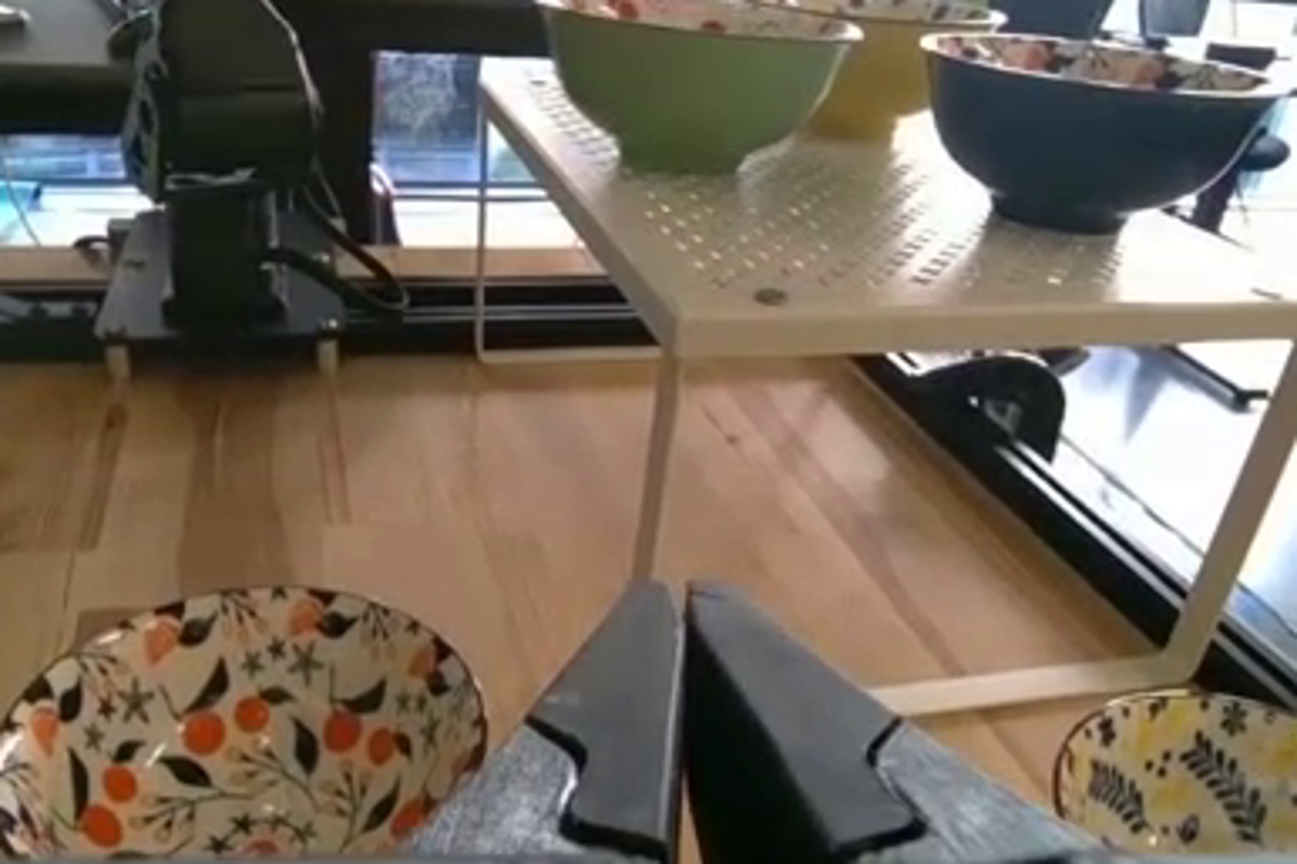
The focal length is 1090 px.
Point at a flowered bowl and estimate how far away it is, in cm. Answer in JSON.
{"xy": [693, 72], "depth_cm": 36.1}
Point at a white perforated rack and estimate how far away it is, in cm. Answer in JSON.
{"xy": [838, 253], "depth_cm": 33.9}
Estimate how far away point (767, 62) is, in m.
0.361
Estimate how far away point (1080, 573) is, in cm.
47.4
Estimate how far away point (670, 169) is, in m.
0.405
